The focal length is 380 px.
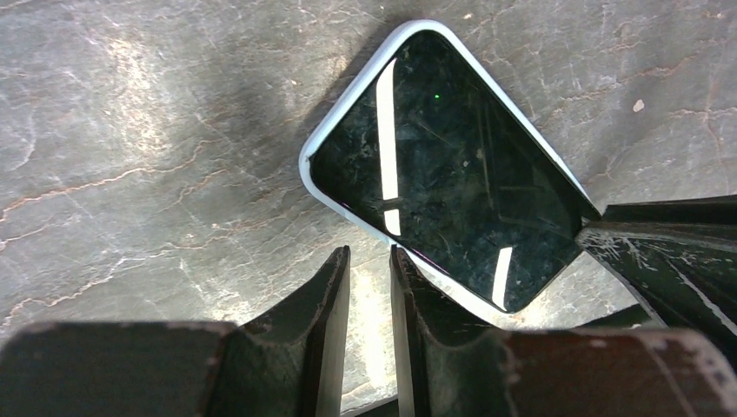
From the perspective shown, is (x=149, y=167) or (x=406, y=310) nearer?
(x=406, y=310)

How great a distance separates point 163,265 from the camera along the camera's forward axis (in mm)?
141

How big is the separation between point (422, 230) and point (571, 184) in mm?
78

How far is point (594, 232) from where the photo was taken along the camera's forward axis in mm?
180

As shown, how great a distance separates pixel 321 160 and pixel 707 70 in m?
0.212

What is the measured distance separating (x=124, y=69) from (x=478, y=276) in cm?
16.5

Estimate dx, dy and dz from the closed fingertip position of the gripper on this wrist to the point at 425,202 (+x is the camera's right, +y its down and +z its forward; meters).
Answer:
(0.023, -0.021, 0.008)

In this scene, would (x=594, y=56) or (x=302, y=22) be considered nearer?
(x=302, y=22)

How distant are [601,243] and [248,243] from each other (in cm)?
16.2

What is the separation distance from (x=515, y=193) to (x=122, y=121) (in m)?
0.155

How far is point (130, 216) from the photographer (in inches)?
5.12

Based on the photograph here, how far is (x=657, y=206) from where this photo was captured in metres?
0.171

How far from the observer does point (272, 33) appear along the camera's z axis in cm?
12.1

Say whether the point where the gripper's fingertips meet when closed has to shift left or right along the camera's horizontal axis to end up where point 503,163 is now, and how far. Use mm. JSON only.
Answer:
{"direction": "right", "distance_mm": 57}

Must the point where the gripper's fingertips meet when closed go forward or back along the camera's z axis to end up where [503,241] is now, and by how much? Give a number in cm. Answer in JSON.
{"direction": "forward", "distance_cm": 3.1}

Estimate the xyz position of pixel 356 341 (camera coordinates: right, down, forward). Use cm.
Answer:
(-0.9, 6.8, 19.3)

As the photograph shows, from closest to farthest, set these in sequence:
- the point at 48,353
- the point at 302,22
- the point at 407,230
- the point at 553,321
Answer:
the point at 48,353
the point at 302,22
the point at 407,230
the point at 553,321

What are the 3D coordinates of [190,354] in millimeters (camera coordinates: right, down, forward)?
(-16, 12, 32)

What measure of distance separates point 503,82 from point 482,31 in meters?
0.023

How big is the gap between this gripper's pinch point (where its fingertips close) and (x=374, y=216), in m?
0.016

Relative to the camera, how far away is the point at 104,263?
5.27 inches

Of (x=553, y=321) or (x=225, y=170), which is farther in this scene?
(x=553, y=321)

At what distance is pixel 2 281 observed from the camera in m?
0.125

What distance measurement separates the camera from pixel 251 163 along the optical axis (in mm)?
137

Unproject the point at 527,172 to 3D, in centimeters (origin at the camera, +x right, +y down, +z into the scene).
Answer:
(6.9, -1.7, 16.8)

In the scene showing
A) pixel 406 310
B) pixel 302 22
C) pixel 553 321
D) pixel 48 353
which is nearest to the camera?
pixel 48 353

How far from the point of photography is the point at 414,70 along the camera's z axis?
0.133 meters
